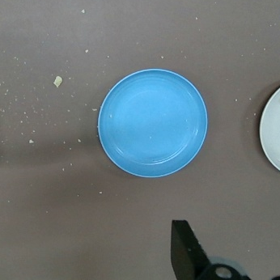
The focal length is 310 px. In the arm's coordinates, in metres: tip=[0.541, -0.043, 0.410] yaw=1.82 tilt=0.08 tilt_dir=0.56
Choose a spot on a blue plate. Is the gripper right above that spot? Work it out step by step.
Blue plate: pixel (152, 123)
Where the gripper would land: (89, 105)
Error right in the image ≈ 0.116 m
Error up in the image ≈ -0.034 m
Image right, in the arm's axes = (cos(yaw), sin(yaw)) = (cos(1.82), sin(1.82)) = (-0.247, 0.969)
Image up, in the arm's axes = (-sin(yaw), cos(yaw)) = (-0.969, -0.247)
Move = error right × image right + error up × image up = 0.116 × (-0.247, 0.969) + (-0.034) × (-0.969, -0.247) = (0.004, 0.121) m
Target = tip + move = (0.541, -0.043) + (0.004, 0.121) = (0.545, 0.078) m
Distance to move = √(0.004² + 0.121²) = 0.121 m
Lined up (within 0.02 m)? 0.121 ≥ 0.02, so no
